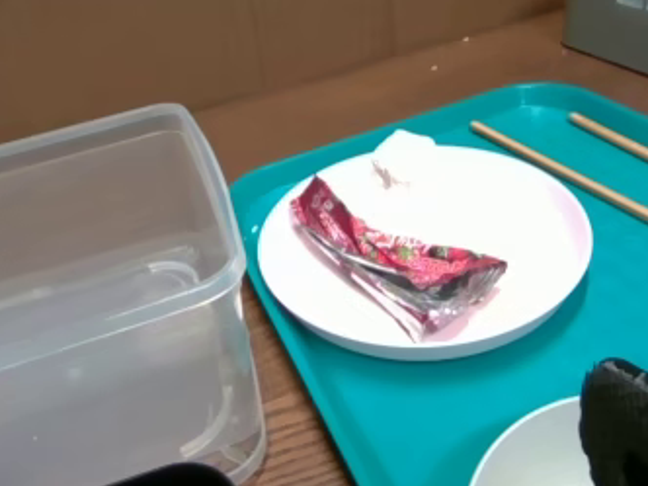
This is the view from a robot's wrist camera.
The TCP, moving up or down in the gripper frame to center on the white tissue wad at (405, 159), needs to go 102 mm down.
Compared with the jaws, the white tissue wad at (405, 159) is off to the right.
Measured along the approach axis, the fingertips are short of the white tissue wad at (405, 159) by 286 mm.
